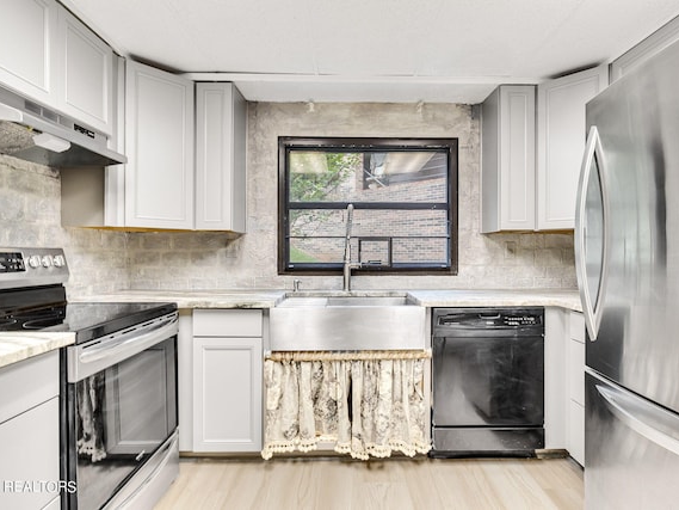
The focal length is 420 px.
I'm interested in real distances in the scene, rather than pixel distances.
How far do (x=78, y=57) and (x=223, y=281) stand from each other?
149cm

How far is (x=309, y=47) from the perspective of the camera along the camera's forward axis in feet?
7.08

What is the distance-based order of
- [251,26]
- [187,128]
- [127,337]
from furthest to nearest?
[187,128] > [251,26] > [127,337]

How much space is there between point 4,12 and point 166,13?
609mm

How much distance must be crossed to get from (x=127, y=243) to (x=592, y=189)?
8.87 feet

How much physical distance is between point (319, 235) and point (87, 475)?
6.27 ft

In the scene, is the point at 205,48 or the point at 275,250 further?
the point at 275,250

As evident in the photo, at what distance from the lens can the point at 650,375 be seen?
1.10m

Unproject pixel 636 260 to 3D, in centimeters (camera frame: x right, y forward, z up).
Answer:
(82, 113, -2)

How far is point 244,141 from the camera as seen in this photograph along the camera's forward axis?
283cm

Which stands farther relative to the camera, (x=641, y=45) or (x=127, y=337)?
(x=641, y=45)

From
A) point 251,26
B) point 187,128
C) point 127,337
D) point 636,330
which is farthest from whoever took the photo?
point 187,128

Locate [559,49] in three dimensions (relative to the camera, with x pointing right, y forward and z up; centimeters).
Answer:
(115, 216, 107)

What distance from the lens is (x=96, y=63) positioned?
2.07 metres

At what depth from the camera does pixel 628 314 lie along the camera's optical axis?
3.86 ft

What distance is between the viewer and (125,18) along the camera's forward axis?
194 cm

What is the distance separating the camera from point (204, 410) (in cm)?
221

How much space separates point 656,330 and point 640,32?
1.71 metres

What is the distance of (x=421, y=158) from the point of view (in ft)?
9.76

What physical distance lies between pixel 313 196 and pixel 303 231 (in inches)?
9.9

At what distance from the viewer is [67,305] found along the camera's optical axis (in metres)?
2.03

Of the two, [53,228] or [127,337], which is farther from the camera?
[53,228]

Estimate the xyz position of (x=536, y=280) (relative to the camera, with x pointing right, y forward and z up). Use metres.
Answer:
(1.39, 2.91, -0.18)
